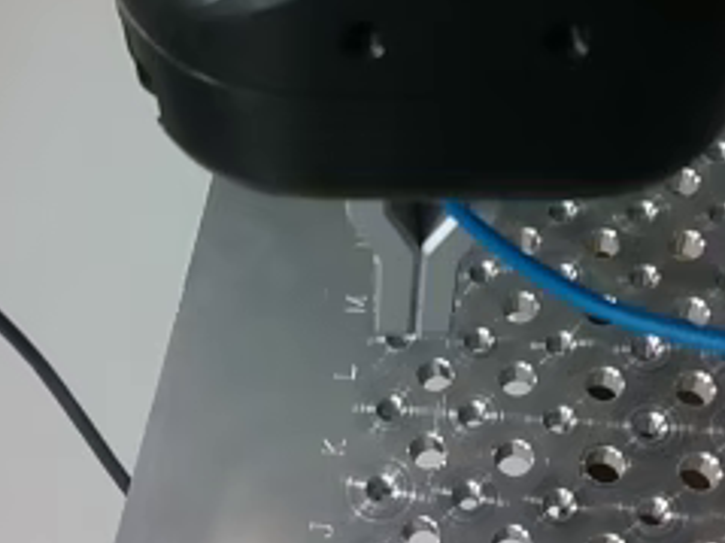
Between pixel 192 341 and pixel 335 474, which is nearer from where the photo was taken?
pixel 335 474

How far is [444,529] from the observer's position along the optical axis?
0.209 meters

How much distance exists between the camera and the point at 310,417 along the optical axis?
0.748 ft

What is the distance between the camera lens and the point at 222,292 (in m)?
0.252

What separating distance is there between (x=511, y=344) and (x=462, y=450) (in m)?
0.030

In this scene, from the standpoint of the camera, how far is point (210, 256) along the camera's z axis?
0.259 meters

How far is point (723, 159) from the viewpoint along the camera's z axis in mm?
250

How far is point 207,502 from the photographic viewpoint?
0.724 ft

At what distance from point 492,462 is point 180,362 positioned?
0.085m

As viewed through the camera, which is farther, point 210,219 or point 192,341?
point 210,219

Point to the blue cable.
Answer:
[723,338]

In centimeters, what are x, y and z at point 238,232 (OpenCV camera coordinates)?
(-3.5, -1.1, 26.2)

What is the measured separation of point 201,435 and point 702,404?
0.120m

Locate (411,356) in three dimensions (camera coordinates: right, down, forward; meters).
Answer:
(0.012, 0.021, 0.233)

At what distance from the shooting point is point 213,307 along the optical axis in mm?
249

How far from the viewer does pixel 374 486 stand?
0.218 m

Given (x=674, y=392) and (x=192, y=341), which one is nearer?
(x=674, y=392)

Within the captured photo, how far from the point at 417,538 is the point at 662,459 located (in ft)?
0.190
